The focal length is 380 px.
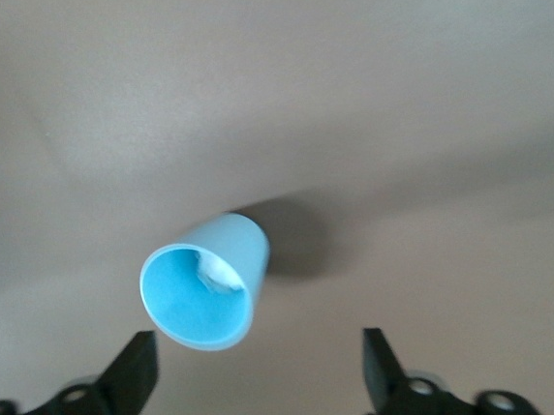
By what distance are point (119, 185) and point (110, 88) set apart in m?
0.077

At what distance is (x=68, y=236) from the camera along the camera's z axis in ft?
1.115

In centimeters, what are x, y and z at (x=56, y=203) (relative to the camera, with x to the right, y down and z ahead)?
(-19.3, -0.4, 33.0)

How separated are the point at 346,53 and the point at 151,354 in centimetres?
21.1

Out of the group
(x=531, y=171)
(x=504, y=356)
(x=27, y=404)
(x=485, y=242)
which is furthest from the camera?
(x=27, y=404)

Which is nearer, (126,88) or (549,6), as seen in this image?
(549,6)

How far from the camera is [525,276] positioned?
0.888 feet

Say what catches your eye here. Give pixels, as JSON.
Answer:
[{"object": "cup", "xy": [206, 281]}]

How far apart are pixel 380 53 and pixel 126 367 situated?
0.740 feet

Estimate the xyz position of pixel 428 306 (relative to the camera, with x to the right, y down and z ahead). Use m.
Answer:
(0.121, 0.079, 0.297)

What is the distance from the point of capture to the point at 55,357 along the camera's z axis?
15.65 inches

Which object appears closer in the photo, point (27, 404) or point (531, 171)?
point (531, 171)

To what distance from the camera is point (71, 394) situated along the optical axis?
10.7 centimetres

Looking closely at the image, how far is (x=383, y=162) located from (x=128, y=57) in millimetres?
199

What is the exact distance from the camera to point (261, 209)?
297mm

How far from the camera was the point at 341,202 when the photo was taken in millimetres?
283

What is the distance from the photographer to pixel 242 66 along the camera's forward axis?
0.263m

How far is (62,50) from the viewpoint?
0.915ft
